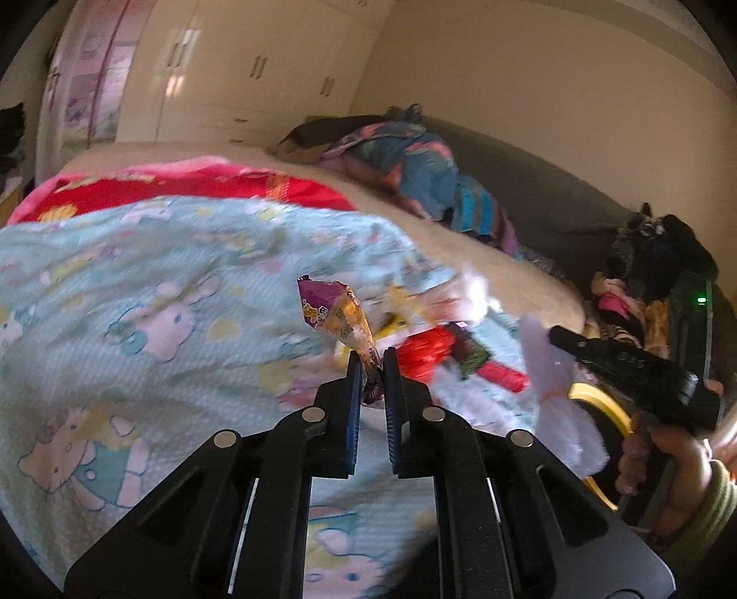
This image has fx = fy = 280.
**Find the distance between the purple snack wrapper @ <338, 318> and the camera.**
about 11.8cm

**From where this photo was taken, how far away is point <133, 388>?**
about 16.5cm

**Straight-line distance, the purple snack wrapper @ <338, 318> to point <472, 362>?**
about 24.5cm

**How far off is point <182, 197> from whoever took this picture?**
about 42.1cm

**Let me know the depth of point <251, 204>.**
about 50.5cm

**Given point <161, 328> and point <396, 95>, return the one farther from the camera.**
point <396, 95>

